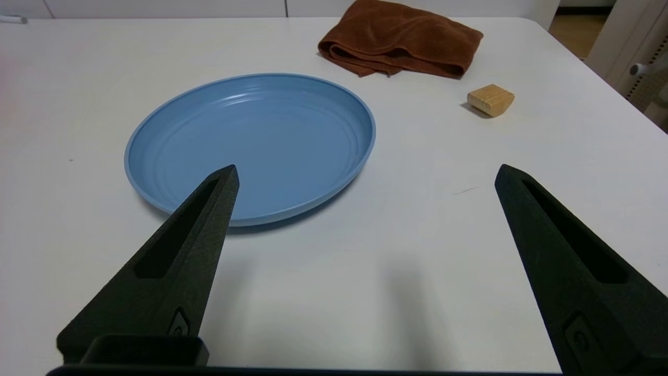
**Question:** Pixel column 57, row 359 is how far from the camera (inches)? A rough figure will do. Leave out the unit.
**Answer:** 7

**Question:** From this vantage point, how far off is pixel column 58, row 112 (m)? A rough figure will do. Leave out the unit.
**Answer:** 0.36

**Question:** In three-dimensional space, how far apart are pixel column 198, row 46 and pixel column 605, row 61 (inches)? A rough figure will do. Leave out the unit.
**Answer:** 55

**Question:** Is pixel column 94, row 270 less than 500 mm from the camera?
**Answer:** yes

